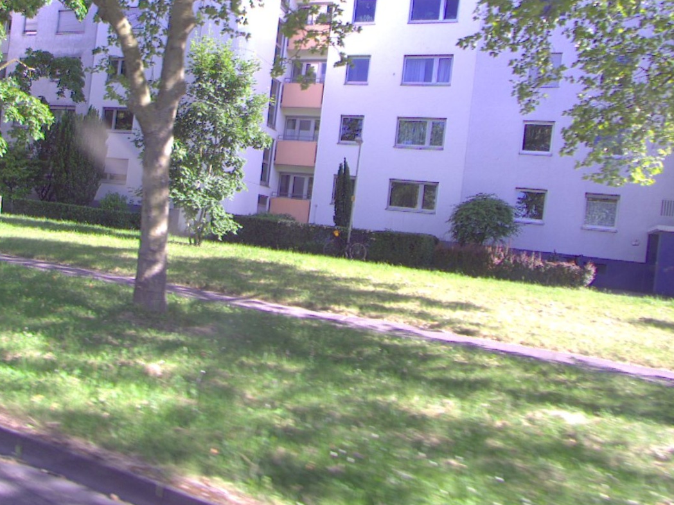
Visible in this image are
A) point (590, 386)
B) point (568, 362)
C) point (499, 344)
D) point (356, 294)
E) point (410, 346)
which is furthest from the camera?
point (356, 294)

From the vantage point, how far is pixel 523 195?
3184 centimetres

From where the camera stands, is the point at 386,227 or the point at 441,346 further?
the point at 386,227

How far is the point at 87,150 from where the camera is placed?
30.0 metres

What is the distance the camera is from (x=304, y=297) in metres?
13.2

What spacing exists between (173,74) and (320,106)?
2274cm

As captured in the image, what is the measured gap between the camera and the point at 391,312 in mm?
12899

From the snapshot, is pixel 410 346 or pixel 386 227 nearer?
pixel 410 346

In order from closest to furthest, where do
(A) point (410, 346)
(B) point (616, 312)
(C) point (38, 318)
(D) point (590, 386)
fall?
(C) point (38, 318)
(D) point (590, 386)
(A) point (410, 346)
(B) point (616, 312)

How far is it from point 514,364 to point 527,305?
7.04 metres

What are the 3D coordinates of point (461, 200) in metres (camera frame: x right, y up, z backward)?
(5.28, 2.19, -28.46)

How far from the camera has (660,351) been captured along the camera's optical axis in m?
12.3

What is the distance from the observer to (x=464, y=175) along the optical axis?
28.4 metres

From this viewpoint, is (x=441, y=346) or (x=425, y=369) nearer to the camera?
(x=425, y=369)

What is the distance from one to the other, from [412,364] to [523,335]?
5.07 meters

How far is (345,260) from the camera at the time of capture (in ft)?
68.8

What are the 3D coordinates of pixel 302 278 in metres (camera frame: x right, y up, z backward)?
(-0.88, -0.62, -15.84)

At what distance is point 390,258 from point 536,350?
12.9 metres

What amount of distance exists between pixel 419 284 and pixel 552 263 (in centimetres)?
964

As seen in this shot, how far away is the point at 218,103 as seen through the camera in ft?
66.5

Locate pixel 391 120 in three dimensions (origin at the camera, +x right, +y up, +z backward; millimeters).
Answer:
(2424, 5834, -29436)

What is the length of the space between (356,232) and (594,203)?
9988mm

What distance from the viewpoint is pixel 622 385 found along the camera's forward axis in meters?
8.99
